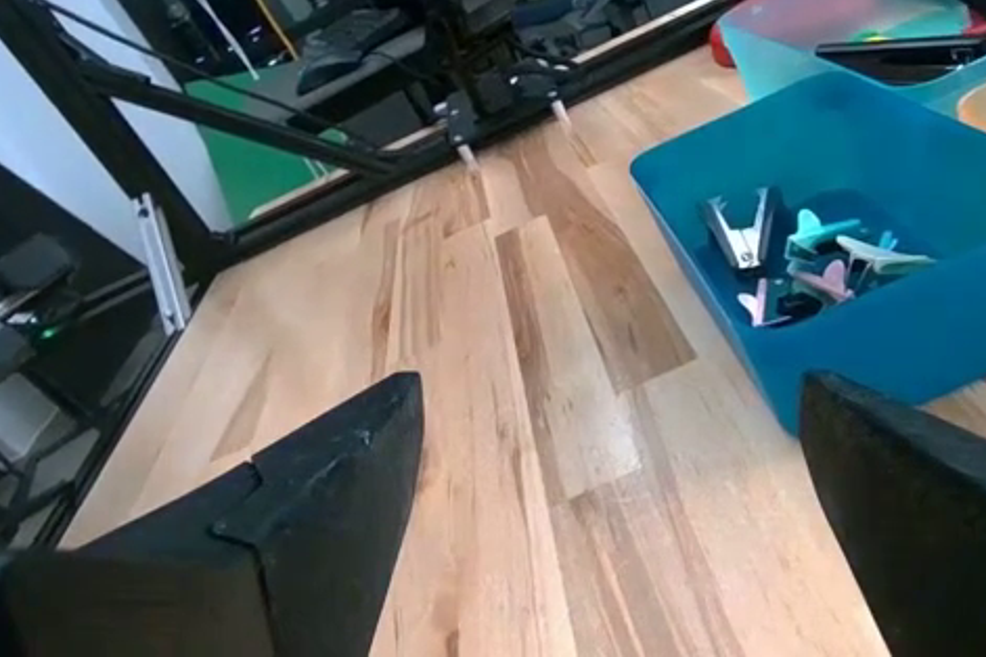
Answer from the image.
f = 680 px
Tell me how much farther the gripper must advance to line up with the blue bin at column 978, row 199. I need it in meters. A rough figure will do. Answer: Counting only the direction the gripper points, the blue bin at column 978, row 199 is ahead of the jaw tips by 0.18 m.
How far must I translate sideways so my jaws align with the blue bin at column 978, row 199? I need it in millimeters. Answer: The left-right offset of the blue bin at column 978, row 199 with respect to the end effector is 163 mm to the right.
